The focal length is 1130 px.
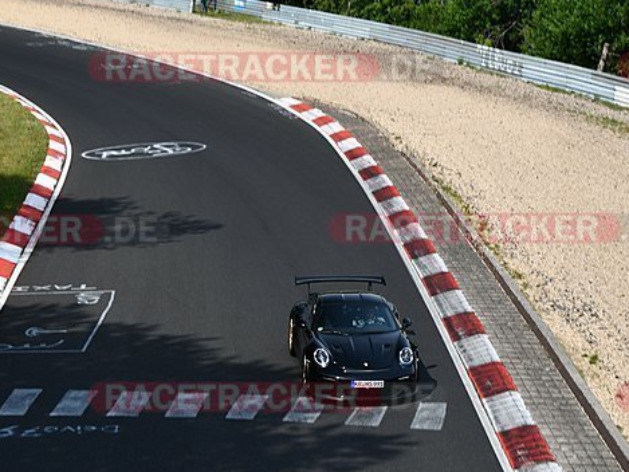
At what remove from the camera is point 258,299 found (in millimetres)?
18068

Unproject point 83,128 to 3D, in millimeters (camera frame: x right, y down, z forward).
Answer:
(-6080, -2848, 29639)

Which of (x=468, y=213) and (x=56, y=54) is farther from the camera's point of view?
(x=56, y=54)

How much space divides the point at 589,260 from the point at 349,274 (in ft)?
17.2

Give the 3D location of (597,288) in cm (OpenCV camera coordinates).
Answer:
(496, 93, 2010)

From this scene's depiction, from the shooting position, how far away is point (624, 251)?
22544mm

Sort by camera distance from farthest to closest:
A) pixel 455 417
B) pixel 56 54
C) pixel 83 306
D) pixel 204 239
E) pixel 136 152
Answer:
1. pixel 56 54
2. pixel 136 152
3. pixel 204 239
4. pixel 83 306
5. pixel 455 417

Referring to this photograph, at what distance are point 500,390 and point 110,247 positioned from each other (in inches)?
327

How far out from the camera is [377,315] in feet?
52.4

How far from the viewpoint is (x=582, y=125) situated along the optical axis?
3471 cm

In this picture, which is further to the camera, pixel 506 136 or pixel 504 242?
pixel 506 136

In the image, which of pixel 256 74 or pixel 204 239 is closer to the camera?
pixel 204 239

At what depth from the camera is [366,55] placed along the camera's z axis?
144 feet

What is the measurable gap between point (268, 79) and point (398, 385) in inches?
950

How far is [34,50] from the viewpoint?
4072 centimetres

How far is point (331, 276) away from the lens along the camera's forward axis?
18276 mm

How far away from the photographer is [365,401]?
1465 cm

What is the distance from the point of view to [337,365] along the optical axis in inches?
575

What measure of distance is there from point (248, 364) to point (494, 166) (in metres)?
13.8

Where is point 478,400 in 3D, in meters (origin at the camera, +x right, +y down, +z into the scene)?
(2.15, 2.16, 14.97)

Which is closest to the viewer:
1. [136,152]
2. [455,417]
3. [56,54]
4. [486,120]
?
[455,417]

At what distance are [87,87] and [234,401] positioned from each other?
73.3 feet

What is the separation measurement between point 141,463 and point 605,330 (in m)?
8.56
